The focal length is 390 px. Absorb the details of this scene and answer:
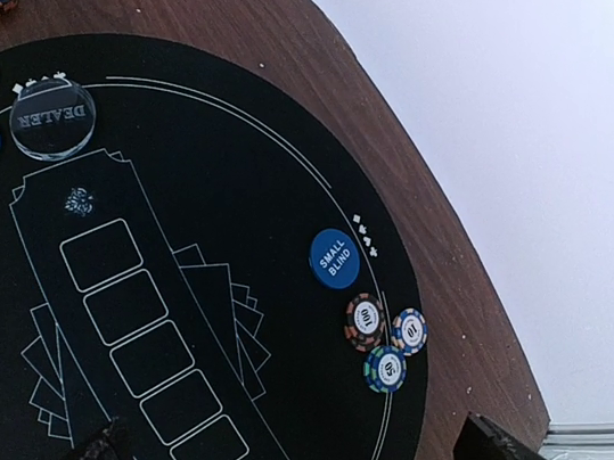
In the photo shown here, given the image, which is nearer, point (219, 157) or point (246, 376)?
point (246, 376)

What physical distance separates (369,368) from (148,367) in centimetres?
17.1

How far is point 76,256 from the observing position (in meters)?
0.203

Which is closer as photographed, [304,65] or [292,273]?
[292,273]

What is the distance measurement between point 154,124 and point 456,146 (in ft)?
1.023

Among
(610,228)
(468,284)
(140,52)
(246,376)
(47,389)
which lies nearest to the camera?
(47,389)

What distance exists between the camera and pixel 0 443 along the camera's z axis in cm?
14.5

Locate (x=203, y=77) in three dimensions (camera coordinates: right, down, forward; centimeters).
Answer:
(-8.3, -12.3, 28.9)

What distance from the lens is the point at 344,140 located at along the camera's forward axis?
1.179ft

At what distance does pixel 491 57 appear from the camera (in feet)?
1.083

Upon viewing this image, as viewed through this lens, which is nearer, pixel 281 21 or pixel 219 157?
pixel 219 157

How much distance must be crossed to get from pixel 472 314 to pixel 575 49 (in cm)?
29.7

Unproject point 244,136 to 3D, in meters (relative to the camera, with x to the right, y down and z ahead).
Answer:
(-0.049, -0.074, 0.294)

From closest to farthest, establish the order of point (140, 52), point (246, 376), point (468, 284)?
point (246, 376) → point (140, 52) → point (468, 284)

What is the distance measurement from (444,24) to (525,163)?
166 mm

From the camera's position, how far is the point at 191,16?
303 millimetres

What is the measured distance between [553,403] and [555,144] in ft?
1.275

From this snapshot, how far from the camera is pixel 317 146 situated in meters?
0.334

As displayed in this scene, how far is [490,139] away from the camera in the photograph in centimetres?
37.3

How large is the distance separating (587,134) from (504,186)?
11.2 cm

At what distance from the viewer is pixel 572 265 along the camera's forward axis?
0.370 metres

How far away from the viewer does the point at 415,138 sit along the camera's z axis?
42.9 centimetres

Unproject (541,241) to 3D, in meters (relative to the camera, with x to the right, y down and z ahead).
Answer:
(0.267, 0.012, 0.385)
